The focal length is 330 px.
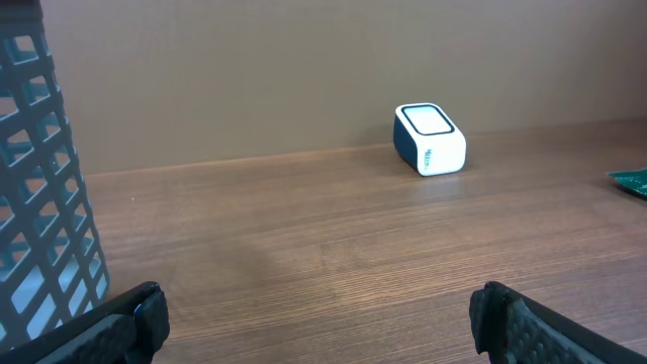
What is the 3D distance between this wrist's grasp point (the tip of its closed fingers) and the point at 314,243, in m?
0.303

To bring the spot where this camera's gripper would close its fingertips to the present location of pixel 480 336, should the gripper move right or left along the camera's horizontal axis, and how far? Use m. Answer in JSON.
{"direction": "right", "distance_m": 0.047}

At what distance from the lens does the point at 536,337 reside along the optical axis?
0.072 metres

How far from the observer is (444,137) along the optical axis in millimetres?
526

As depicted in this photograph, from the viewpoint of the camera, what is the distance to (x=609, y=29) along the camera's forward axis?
663 mm

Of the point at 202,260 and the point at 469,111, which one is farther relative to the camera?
the point at 469,111

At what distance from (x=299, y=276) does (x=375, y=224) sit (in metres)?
0.130

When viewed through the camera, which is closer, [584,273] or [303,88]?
[584,273]

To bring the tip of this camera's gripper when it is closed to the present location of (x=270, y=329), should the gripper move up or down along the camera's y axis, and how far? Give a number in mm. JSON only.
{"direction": "down", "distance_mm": 97}

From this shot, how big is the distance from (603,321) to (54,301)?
43.2cm

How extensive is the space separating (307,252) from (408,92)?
402mm

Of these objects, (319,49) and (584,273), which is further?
(319,49)

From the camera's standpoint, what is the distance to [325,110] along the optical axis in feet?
2.010

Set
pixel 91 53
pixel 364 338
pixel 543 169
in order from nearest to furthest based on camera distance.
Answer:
pixel 364 338 < pixel 91 53 < pixel 543 169

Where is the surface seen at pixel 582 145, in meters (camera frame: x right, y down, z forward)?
(0.515, -0.075, 0.646)

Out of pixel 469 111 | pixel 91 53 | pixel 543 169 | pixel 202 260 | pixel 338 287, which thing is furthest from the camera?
pixel 469 111

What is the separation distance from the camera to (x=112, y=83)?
1.691 feet

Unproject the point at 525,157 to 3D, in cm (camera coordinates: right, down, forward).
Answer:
(37.2, -4.7, 60.2)

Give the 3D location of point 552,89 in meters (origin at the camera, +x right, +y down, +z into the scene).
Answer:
(0.493, -0.202, 0.701)

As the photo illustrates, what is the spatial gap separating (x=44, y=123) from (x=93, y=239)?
99 millimetres

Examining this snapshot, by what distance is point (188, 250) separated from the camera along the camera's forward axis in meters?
0.388

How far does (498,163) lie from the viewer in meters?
0.578

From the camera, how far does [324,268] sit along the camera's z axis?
35.9cm

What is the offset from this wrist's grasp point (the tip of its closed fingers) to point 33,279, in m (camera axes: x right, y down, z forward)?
(-0.173, 0.024, 0.099)

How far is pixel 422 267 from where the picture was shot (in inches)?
14.02

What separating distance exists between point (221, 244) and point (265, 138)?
0.266 m

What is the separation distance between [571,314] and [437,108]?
0.381 m
